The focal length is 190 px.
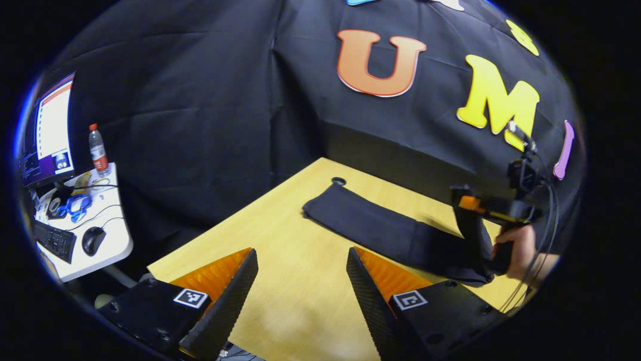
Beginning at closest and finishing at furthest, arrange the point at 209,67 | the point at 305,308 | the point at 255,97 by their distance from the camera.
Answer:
1. the point at 305,308
2. the point at 209,67
3. the point at 255,97

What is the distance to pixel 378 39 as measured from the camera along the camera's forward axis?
452mm

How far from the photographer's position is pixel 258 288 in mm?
273

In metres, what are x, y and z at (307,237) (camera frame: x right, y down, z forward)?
(-0.028, 0.144, 0.408)

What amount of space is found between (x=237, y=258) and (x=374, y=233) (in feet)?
1.245

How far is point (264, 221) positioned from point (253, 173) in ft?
1.437

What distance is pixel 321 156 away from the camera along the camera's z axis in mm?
826

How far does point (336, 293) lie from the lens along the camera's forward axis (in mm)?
290

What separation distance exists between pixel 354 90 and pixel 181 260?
0.737m

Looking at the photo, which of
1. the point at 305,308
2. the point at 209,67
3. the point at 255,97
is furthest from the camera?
the point at 255,97

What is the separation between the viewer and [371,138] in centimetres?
64.6

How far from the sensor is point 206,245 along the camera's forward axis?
1.101ft

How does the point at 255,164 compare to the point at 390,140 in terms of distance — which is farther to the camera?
the point at 255,164

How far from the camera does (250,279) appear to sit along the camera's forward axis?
0.120 meters

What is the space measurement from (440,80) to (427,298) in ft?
2.158

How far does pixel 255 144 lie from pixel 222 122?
175 millimetres

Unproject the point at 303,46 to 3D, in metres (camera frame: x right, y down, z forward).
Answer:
(-0.054, -0.563, 0.539)

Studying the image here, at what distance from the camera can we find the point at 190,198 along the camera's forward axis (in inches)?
27.73

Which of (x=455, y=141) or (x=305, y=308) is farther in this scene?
(x=455, y=141)

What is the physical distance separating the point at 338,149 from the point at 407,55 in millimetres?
491

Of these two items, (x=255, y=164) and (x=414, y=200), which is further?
(x=255, y=164)

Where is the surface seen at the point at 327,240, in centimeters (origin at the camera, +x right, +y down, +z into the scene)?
(1.6, 15.2, 40.8)

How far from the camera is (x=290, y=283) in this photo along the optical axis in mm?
297
